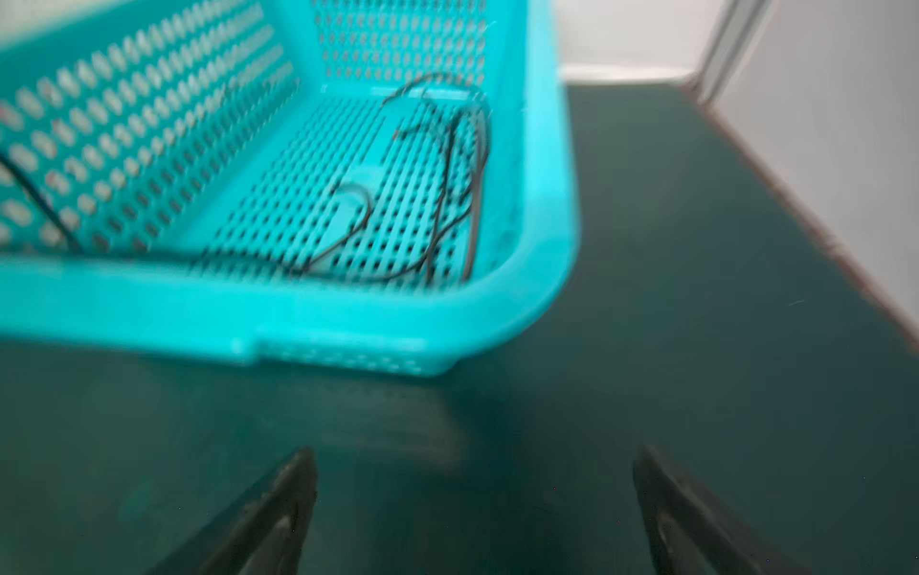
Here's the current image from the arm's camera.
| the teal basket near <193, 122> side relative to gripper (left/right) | left |
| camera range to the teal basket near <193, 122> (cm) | 22.2 |
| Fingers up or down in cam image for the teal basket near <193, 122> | up |
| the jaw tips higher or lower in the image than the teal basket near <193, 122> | lower |
